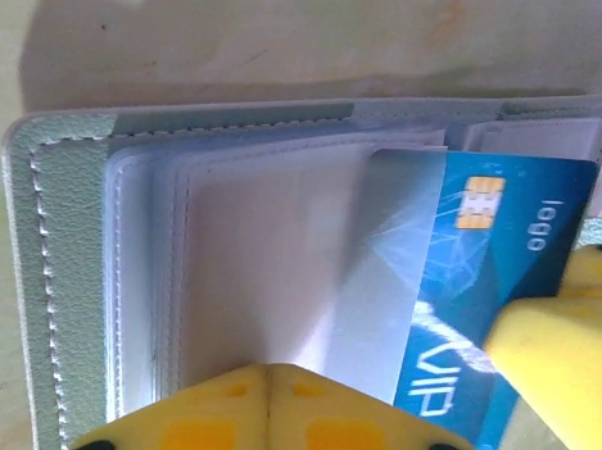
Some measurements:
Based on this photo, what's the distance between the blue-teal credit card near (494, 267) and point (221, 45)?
2.9 in.
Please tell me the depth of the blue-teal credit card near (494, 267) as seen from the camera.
4.4 in.
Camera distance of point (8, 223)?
2.6 in.
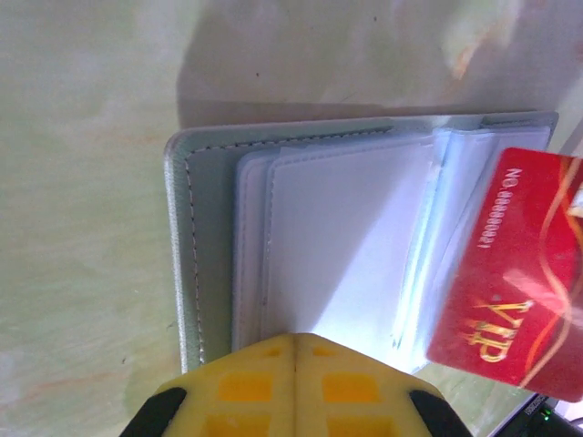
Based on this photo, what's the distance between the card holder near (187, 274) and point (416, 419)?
2.0 in.
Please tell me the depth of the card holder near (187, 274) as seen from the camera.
3.0 in.
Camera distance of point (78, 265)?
2.5 in.
